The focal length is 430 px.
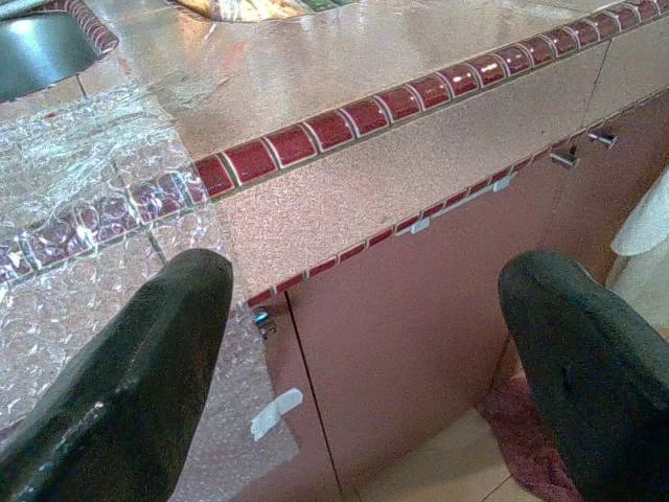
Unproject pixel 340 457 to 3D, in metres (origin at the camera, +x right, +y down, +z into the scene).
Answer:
(0.004, 0.316, 0.632)

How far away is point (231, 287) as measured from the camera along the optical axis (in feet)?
0.337

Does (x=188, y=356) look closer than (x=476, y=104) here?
Yes

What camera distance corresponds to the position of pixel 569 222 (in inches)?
22.03

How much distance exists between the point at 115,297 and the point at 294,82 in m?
0.151

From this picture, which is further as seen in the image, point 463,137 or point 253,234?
point 463,137

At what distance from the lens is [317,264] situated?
9.37 inches

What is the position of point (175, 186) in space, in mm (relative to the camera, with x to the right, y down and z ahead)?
(-68, -26, 175)

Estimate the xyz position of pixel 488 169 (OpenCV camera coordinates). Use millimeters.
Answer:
(101, -53, 281)

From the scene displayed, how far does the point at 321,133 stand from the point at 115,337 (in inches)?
5.97

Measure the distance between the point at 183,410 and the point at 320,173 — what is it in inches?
5.62

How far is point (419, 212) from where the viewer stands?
0.878ft

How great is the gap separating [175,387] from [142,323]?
1.2 cm

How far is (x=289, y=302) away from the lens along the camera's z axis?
327mm

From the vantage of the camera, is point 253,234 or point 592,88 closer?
point 253,234

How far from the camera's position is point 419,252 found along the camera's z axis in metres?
0.383

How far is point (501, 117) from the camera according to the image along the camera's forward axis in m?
0.251

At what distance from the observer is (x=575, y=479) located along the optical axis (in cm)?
7.2

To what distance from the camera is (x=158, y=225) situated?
16.9cm

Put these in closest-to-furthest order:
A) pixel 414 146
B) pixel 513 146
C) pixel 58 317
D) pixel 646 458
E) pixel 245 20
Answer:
1. pixel 646 458
2. pixel 58 317
3. pixel 414 146
4. pixel 513 146
5. pixel 245 20

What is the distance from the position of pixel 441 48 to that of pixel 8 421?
0.293m

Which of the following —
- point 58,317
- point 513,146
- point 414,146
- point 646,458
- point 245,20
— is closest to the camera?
point 646,458
